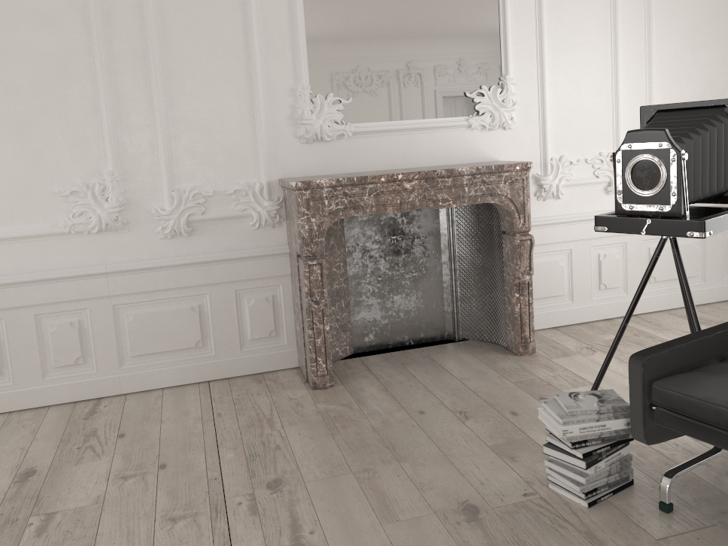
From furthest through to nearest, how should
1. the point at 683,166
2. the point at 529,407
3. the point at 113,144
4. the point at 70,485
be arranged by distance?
the point at 113,144
the point at 529,407
the point at 70,485
the point at 683,166

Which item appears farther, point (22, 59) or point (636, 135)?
point (22, 59)

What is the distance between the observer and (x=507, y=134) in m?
4.54

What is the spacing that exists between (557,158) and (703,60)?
55.2 inches

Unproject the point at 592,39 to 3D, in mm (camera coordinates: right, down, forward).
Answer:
(1611, -1646, 4592)

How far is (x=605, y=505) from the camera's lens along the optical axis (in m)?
2.62

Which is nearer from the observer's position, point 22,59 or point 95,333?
point 22,59

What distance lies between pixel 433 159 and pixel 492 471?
7.23 feet

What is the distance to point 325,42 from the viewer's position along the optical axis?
410 centimetres

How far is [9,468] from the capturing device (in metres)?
3.26

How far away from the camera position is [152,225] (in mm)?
4017

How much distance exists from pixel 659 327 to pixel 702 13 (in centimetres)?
233

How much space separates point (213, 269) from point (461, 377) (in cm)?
165

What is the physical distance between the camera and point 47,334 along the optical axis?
3.97 meters

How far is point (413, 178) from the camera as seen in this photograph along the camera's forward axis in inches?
154

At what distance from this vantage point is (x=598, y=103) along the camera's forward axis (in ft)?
15.4

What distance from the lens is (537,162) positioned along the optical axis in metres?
4.64

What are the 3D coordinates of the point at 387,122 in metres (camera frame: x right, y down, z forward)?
(0.16, -0.98, 4.29)

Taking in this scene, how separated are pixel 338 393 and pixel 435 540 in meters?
1.52

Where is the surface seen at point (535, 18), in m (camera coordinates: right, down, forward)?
(1.18, -1.74, 4.45)

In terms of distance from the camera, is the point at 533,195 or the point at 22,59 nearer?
the point at 22,59

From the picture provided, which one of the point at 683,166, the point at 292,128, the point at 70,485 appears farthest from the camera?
the point at 292,128

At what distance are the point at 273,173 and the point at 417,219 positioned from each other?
1.07 metres
